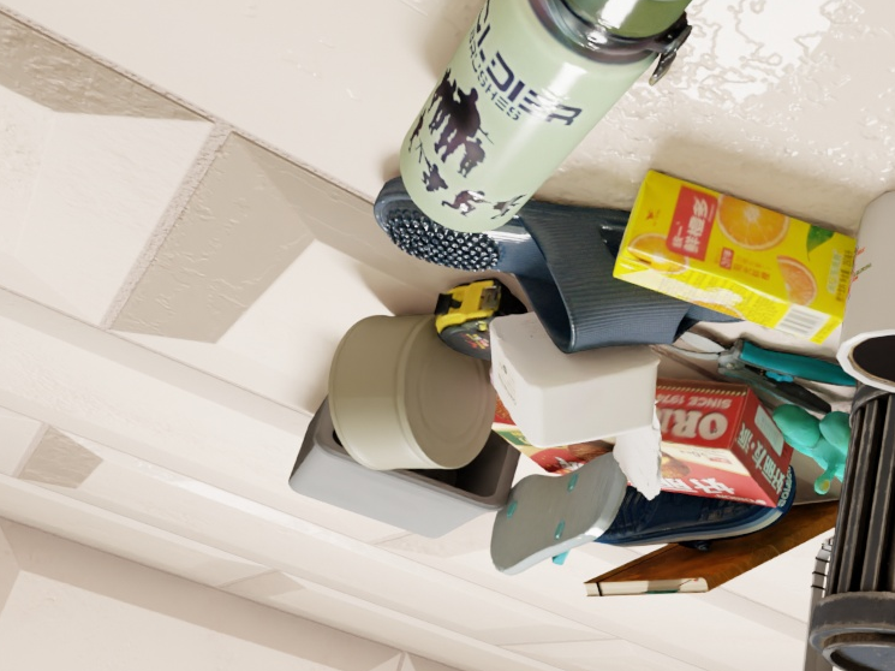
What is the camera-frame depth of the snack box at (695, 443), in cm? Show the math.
Opposite edges: (496, 405), (794, 450)
Real size parallel to the image plane ~ 25.3 cm
Size in the image = sqrt((794 - 496)**2 + (450 - 405)**2) = 301 px
Focal length ~ 1100 px
Depth = focal length * real size / size in the image = 1100 * 25.3 / 301 = 92.5 cm
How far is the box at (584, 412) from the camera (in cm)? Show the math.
Opposite edges: (493, 319), (656, 494)
Real size parallel to the image plane ~ 17.2 cm
Size in the image = sqrt((656 - 493)**2 + (494 - 319)**2) = 239 px
Depth = focal length * real size / size in the image = 1100 * 17.2 / 239 = 79.2 cm
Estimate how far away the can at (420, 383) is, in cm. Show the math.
Opposite edges: (326, 393), (494, 393)
Real size parallel to the image plane ~ 13.6 cm
Size in the image = 494 - 326 = 168 px
Depth = focal length * real size / size in the image = 1100 * 13.6 / 168 = 89.0 cm
